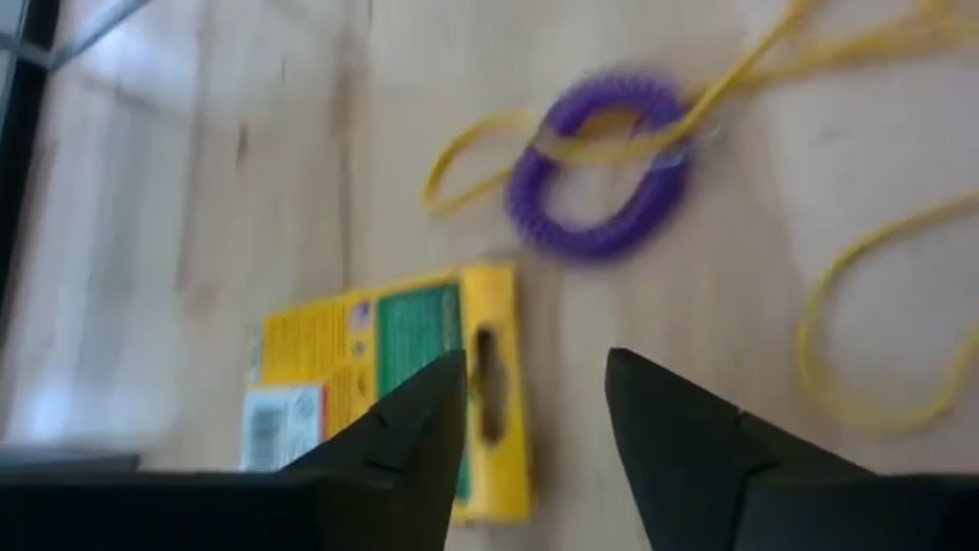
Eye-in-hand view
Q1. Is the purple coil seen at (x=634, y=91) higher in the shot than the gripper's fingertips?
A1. Yes.

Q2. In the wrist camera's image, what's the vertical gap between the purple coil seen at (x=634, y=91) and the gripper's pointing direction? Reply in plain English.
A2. Target offset 5.8 cm up.

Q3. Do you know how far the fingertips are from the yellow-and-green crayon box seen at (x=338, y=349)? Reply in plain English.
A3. Looks like 7.9 cm.

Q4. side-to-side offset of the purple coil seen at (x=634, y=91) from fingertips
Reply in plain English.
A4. 2.7 cm right, more or less.

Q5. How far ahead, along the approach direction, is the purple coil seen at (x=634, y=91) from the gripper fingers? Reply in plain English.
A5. Approximately 4.3 cm.

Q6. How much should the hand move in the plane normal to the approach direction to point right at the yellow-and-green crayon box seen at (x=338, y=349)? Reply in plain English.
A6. The gripper should go 6.0 cm left and 2.0 cm down.

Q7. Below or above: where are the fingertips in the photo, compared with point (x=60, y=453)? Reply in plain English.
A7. In the photo, the fingertips are above point (x=60, y=453).

